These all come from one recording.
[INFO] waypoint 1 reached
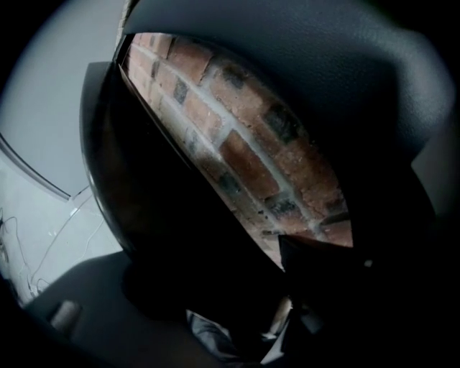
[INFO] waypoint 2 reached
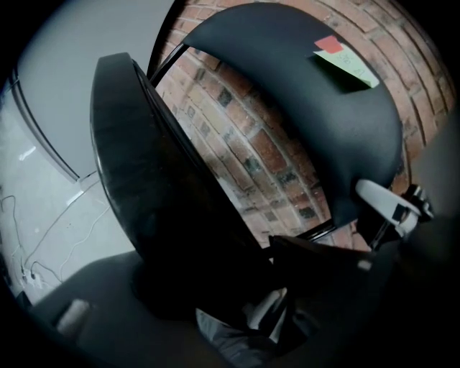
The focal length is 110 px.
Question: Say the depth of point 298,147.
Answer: Roughly 0.197 m.

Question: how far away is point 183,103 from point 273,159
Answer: Roughly 0.360 m.

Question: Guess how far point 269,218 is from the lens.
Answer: Roughly 0.337 m.

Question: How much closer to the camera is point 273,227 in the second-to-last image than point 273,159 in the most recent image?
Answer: 0.058 m.

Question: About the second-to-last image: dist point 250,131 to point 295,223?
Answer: Roughly 0.146 m.

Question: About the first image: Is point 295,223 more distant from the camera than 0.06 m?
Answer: Yes.

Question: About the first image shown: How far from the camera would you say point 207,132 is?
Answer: Roughly 0.158 m.

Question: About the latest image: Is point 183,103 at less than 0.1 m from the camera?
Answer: No.

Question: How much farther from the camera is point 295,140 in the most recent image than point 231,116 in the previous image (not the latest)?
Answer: 0.071 m.

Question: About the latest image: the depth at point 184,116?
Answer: Roughly 0.344 m.

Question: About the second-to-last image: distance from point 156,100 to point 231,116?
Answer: Roughly 0.221 m.

